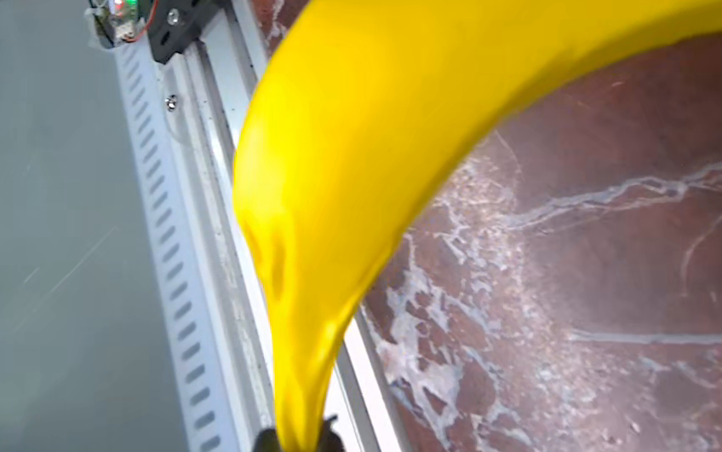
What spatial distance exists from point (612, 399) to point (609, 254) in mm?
41

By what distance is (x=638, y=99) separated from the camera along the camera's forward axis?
0.630 feet

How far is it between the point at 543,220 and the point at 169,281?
0.715 ft

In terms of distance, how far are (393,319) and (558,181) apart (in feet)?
0.273

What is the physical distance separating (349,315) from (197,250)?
0.817 feet

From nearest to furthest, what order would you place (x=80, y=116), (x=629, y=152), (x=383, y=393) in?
(x=629, y=152)
(x=383, y=393)
(x=80, y=116)

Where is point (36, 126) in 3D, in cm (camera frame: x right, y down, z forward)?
(-28.9, -8.2, 47.4)

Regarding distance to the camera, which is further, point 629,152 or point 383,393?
point 383,393

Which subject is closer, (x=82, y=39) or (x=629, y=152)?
(x=629, y=152)

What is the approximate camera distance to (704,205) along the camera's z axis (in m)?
0.182

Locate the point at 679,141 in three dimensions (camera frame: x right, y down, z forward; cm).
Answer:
(9.6, -2.5, 18.6)

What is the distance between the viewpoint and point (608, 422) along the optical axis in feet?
0.647

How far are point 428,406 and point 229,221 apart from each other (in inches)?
5.45

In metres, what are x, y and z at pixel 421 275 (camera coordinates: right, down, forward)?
(0.022, 0.016, 0.238)

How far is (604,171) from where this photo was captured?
0.650ft

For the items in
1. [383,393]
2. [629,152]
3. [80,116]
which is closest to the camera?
[629,152]

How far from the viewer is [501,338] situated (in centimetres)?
21.7

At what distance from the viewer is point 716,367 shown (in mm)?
181

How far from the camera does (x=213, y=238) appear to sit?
314mm

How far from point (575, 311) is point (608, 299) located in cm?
1.1

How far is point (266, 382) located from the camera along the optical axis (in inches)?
11.27

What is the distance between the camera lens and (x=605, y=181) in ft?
0.650
